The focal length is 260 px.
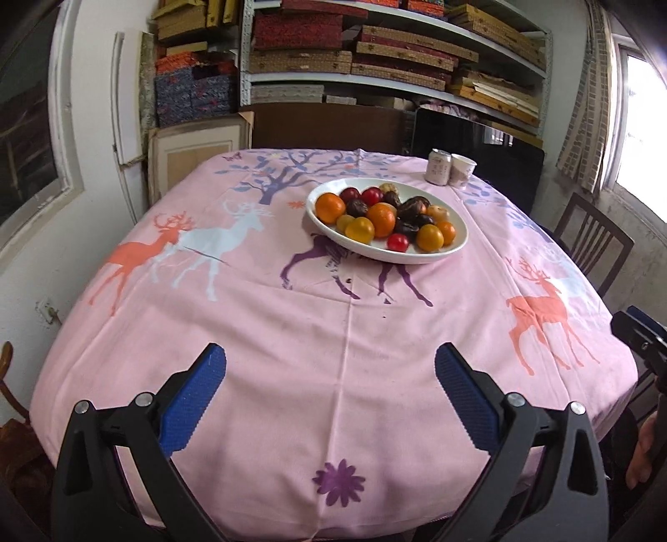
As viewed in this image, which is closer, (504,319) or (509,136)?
(504,319)

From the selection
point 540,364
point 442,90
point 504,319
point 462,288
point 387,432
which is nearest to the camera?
point 387,432

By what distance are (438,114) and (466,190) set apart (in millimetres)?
800

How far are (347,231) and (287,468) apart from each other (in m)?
0.275

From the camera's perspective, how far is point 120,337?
0.626ft

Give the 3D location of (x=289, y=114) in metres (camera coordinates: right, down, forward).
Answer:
(-0.216, -0.849, 1.162)

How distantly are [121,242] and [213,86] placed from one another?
4.328ft

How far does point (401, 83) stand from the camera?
3.512 feet

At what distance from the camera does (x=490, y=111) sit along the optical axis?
109.8 centimetres

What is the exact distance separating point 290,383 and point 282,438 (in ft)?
0.163

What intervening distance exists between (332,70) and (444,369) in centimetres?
142.8

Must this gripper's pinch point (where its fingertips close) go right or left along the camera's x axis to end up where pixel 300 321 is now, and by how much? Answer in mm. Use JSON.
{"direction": "left", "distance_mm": 28}

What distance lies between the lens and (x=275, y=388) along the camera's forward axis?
0.586 ft

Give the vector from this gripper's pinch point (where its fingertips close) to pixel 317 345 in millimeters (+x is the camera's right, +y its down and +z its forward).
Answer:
(-11, 29, 95)

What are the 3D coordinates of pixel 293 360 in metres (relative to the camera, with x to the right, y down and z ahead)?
(-0.031, 0.074, 0.210)

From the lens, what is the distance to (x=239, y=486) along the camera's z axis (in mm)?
116

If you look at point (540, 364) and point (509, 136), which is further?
point (509, 136)

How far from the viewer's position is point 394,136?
1.233 m

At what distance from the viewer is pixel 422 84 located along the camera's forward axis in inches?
41.55

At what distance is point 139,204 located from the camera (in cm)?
120.8

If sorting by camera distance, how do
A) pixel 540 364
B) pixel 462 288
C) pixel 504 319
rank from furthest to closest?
1. pixel 462 288
2. pixel 504 319
3. pixel 540 364

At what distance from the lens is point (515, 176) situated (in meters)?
1.223

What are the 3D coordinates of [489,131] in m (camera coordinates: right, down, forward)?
(0.919, -0.822, 1.097)

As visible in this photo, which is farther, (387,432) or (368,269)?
(368,269)

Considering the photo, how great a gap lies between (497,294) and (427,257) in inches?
4.77

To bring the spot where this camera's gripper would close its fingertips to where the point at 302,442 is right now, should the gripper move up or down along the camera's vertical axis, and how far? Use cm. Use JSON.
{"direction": "down", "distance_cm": 7.9}

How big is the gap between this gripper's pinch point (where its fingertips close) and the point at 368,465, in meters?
0.095
